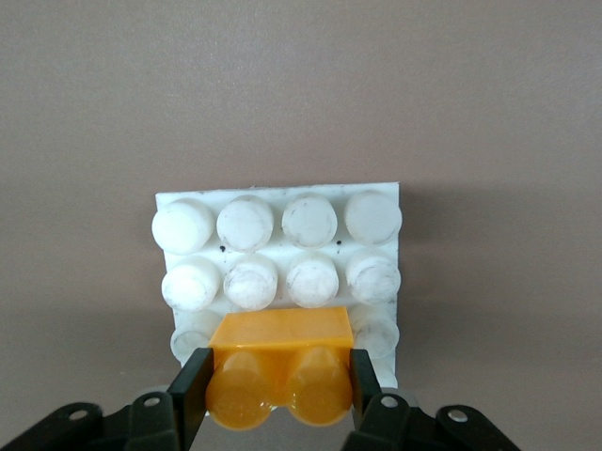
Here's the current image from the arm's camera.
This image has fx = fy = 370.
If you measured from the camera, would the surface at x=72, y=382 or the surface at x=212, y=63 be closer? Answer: The surface at x=212, y=63
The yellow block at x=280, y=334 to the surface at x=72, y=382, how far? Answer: 159 mm
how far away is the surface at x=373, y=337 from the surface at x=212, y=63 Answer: 164 mm
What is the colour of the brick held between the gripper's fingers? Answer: The brick held by the gripper is orange.
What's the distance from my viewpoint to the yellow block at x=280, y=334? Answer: 159 mm
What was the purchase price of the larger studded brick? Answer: The photo cannot show its price.
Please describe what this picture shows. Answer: A black gripper holds a small orange toy brick above a larger white studded brick resting on a plain brownish-grey surface.
